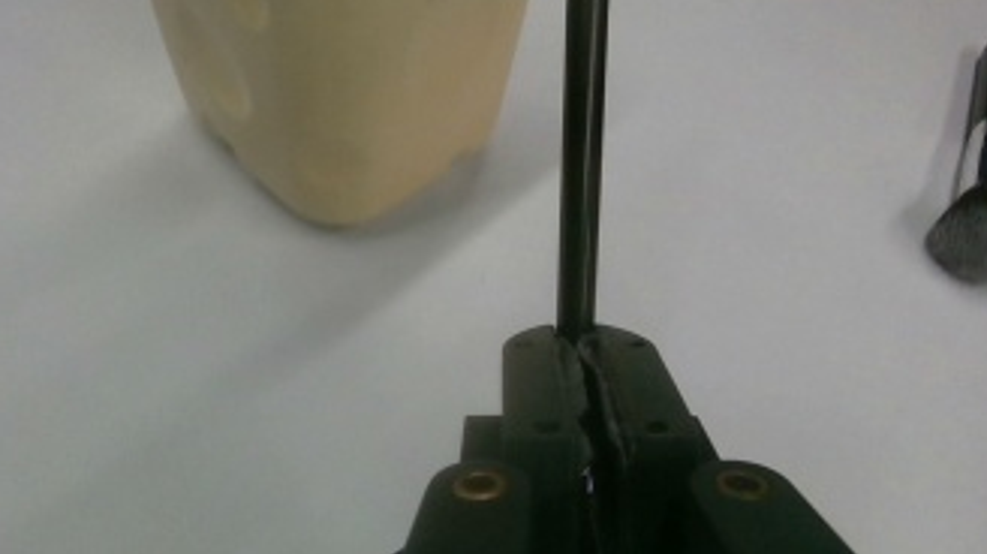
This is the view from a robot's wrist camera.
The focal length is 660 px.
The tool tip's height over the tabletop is 72 mm.
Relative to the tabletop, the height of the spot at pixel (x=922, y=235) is 0 mm.
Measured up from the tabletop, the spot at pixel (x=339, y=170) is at 32 mm.
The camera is 172 mm above the tabletop.
